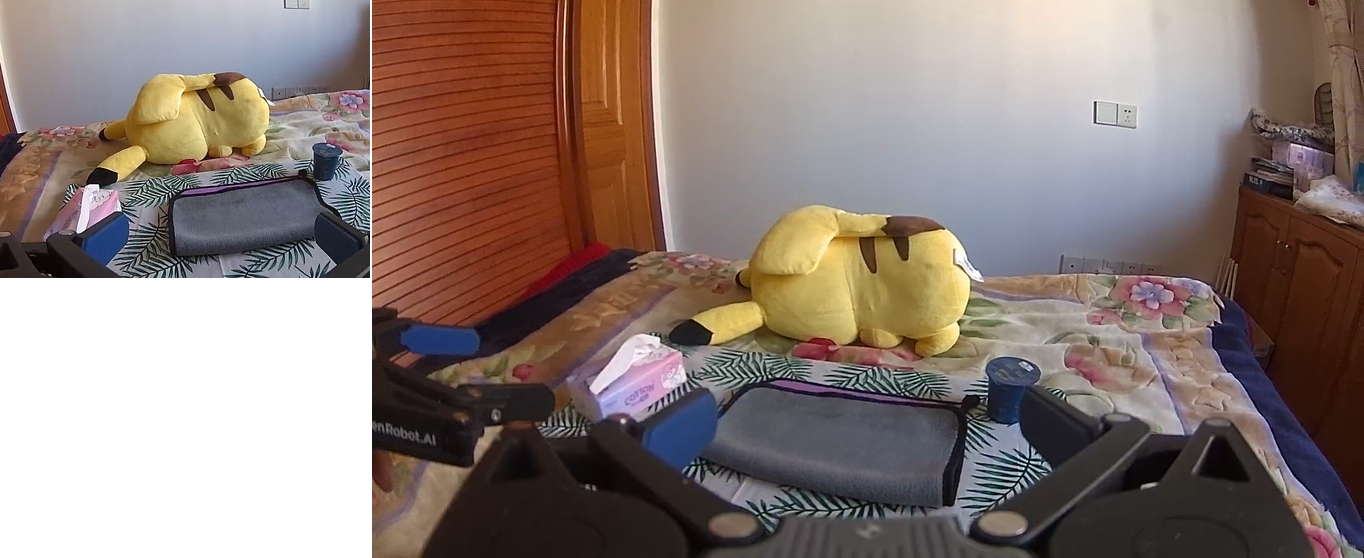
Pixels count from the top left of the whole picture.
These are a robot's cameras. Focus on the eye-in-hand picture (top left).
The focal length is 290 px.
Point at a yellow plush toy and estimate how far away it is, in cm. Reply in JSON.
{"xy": [198, 123], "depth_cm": 72.9}
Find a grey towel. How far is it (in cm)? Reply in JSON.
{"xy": [244, 216], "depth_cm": 50.5}
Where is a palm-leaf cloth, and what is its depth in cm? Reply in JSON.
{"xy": [151, 263], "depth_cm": 41.8}
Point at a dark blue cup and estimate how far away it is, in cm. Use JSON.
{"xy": [326, 162], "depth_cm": 59.4}
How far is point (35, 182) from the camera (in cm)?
61.6
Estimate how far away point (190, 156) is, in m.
0.732
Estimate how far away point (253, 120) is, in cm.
74.6
